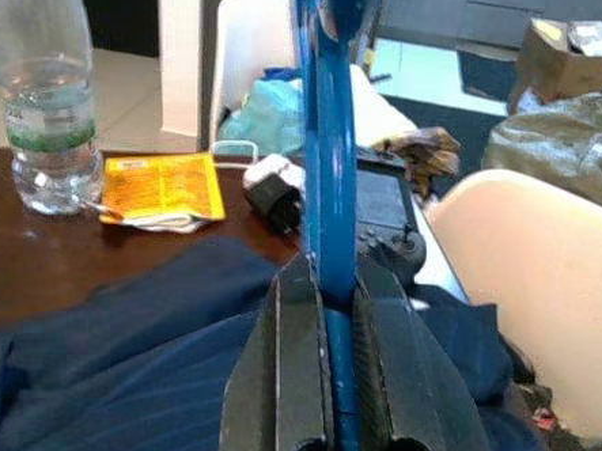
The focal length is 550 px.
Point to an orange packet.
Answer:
(162, 189)

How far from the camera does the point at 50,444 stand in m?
0.20

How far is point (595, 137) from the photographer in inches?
56.73

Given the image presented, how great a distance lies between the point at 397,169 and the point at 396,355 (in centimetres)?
54.2

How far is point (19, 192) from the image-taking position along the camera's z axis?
501 mm

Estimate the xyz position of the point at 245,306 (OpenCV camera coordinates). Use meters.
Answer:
(-0.031, 0.044, 0.304)

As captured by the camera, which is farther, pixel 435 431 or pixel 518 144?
pixel 518 144

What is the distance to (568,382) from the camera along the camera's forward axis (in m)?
0.63

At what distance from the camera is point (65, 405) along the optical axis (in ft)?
0.70

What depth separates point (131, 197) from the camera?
1.773ft

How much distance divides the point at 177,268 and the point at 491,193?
431 millimetres

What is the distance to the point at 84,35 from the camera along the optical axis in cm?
43.6

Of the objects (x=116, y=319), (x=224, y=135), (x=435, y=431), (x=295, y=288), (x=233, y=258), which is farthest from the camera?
(x=224, y=135)

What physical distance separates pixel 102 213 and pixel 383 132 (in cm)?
71.1

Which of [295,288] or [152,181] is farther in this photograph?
[152,181]

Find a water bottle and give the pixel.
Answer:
[40, 80]

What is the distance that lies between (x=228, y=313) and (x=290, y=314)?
215 millimetres

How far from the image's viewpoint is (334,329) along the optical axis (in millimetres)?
90

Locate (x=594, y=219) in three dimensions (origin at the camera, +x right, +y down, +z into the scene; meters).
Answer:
(0.308, -0.007, 0.585)
